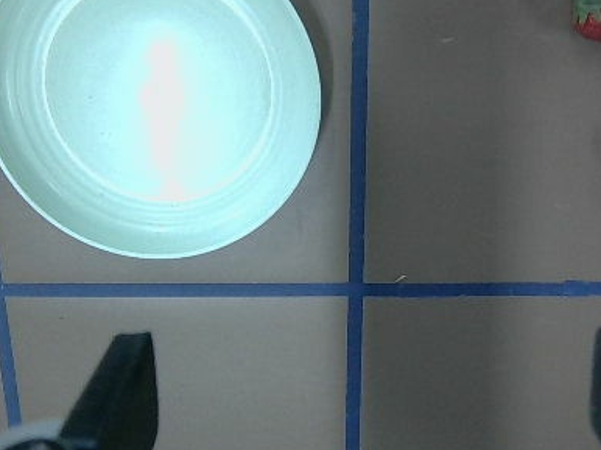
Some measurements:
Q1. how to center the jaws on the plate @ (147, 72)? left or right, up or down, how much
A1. Lining up the fingers on the plate means moving them 12.1 centimetres left and 3.7 centimetres up.

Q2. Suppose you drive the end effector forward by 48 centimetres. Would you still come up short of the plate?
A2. No

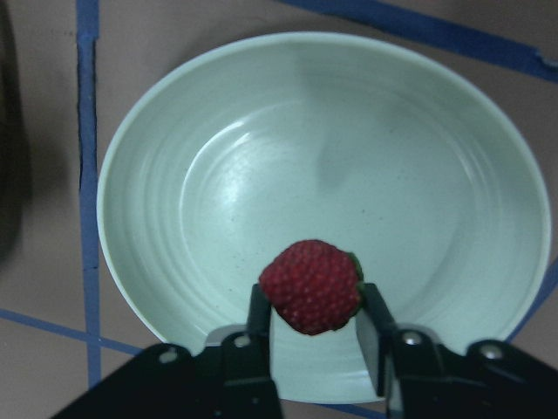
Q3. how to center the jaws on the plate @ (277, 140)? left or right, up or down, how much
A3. Lining up the fingers on the plate means moving them 1.6 centimetres left and 6.3 centimetres up.

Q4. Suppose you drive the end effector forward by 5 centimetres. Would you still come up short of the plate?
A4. No

